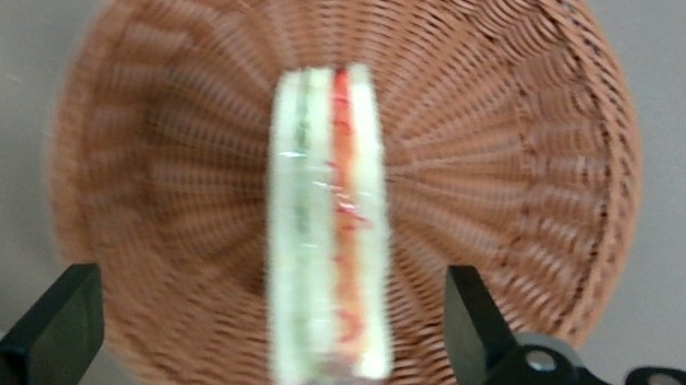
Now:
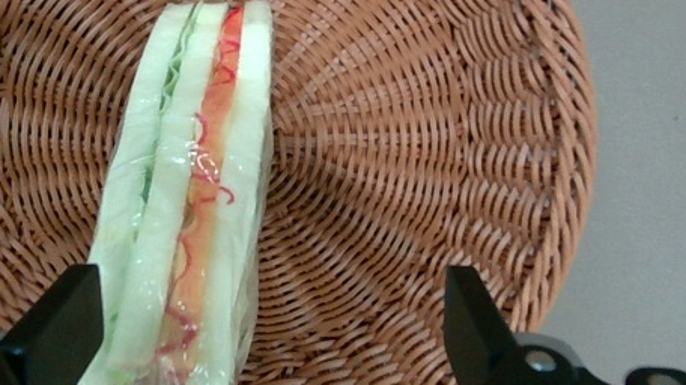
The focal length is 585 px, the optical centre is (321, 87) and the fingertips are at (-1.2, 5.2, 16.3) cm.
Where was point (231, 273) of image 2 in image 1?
[377, 281]
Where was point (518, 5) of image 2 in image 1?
[565, 48]
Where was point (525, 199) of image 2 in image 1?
[585, 199]
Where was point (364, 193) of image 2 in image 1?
[450, 205]
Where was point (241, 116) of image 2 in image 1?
[362, 160]
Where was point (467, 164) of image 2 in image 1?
[532, 173]
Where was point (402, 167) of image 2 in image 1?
[478, 181]
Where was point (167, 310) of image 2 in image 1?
[336, 312]
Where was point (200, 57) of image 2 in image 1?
[320, 115]
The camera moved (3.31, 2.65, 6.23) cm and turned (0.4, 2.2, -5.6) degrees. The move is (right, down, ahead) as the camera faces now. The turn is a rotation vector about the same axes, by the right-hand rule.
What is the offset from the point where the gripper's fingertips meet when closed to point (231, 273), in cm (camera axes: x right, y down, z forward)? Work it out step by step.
Same point in image 1: (377, 281)
Lens distortion: small
Corrected for the turn = (377, 281) rotated by (-0.4, -2.2, 5.6) degrees = (335, 289)
Shift in x = 335 - 231 = 104 px
Pixels from centre = 335 - 321 = 14 px
Depth = (focal length * move right - pixels from centre * move ahead) / shift = (585 * 3.31 - 14 * 6.23) / 104 = (1936.35 - 87.22) / 104 = 1849.13 / 104 = 17.8 cm
Right of the camera = (x - centre x) * depth / focal length = (231 - 321) * 17.8 / 585 = -2.7 cm
Down from the camera = (y - centre y) * depth / focal length = (273 - 87) * 17.8 / 585 = 5.7 cm
Offset = (right, down, depth) - fingertips = (-2.7, 5.7, 17.8) - (-1.2, 5.2, 16.3) = (-1.5, 0.5, 1.5) cm
Would the fingertips close on that exact spot? maybe
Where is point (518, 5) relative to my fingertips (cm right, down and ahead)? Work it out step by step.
Same point in image 1: (565, 48)
Lens distortion: small
Corrected for the turn = (565, 48) rotated by (-0.4, -2.2, 5.6) degrees = (541, 75)
Shift in y = 75 - 5 = 70 px
Pixels from centre = 75 - 87 = -12 px
Depth = (focal length * move down - pixels from centre * move ahead) / shift = (585 * 2.65 - (-12) * 6.23) / 70 = (1550.25 - (-74.76)) / 70 = 1625.01 / 70 = 23.2 cm
Right of the camera = (x - centre x) * depth / focal length = (518 - 321) * 23.2 / 585 = 7.8 cm
Down from the camera = (y - centre y) * depth / focal length = (5 - 87) * 23.2 / 585 = -3.3 cm
Offset = (right, down, depth) - fingertips = (7.8, -3.3, 23.2) - (-1.2, 5.2, 16.3) = (9.0, -8.5, 6.9) cm
Would the fingertips close on that exact spot? no
